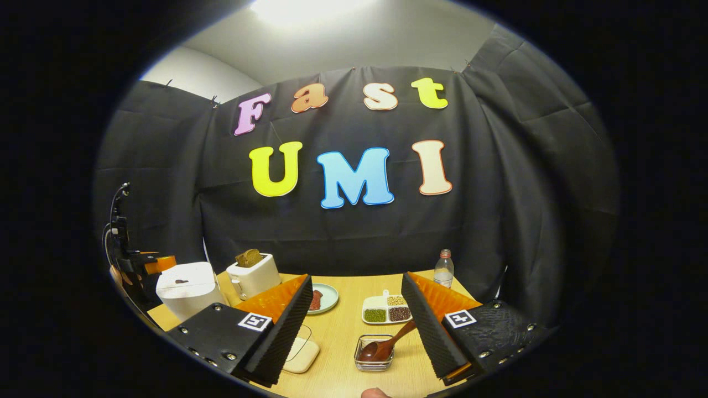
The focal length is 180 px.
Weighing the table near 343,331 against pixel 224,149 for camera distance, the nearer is the table near 343,331.
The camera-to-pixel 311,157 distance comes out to 869 mm.
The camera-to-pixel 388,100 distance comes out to 827 mm.
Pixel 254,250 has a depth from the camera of 602 mm.
